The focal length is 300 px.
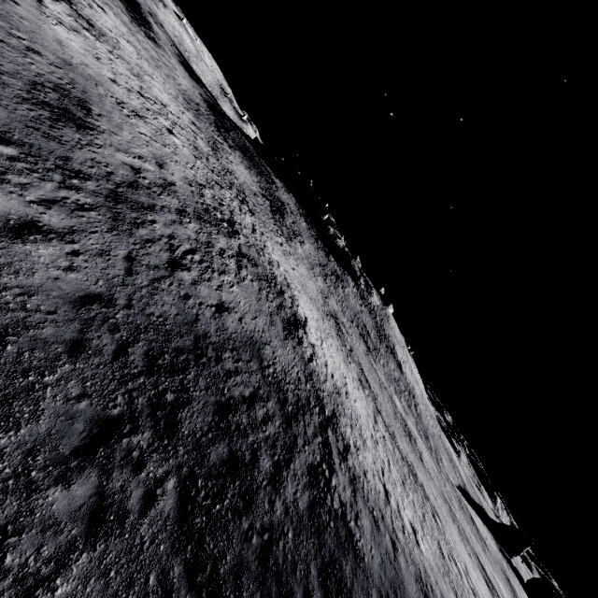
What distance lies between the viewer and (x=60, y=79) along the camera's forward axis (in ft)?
47.6

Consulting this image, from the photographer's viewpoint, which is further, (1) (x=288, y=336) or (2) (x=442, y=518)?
(2) (x=442, y=518)

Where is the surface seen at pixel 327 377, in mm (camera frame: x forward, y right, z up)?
(22422, 2137, -5921)

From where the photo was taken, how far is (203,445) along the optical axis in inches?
370

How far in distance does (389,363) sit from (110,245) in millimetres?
65254

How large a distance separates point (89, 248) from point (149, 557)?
30.5 ft

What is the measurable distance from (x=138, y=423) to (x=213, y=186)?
2338cm

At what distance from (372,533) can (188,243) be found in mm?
16962

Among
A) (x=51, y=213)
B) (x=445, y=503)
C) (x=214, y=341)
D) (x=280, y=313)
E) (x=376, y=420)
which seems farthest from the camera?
(x=445, y=503)

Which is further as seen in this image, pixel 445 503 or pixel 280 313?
pixel 445 503

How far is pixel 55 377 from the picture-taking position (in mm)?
7246

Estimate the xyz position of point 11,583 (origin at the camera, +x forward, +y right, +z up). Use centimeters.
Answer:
(492, -473, -468)

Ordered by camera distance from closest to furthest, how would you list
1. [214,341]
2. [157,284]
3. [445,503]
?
[157,284], [214,341], [445,503]

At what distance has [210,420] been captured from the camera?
1021cm

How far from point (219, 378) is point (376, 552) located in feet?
34.2

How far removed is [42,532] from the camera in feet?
18.2

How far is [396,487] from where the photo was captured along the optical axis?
2114 centimetres

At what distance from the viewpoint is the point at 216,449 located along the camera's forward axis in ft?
31.7

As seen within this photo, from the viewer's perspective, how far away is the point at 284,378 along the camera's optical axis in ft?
53.0

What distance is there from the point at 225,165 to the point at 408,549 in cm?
4413

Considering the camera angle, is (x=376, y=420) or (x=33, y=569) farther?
(x=376, y=420)

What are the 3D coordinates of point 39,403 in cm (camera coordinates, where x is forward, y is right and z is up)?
(668, -579, -233)

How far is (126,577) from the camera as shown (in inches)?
239
